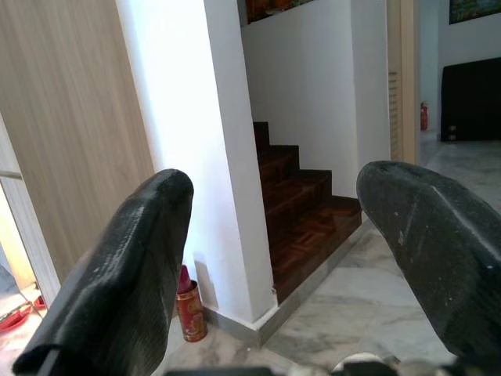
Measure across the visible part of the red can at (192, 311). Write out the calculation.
Actual size ≈ 9.8 cm
Edges: (178, 314), (202, 309)
Apparent size = √((202 − 178)² + (314 − 309)²) = 25 px
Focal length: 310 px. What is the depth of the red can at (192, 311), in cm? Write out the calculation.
Depth = focal length × actual size ÷ apparent size = 310 × 9.8 ÷ 25 = 121.5 cm
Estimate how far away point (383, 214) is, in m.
0.09
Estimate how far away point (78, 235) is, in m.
1.12
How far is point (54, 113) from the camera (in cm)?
104.4
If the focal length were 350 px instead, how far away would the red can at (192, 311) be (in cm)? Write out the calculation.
Depth = focal length × actual size ÷ apparent size = 350 × 9.8 ÷ 25 = 137.2 cm
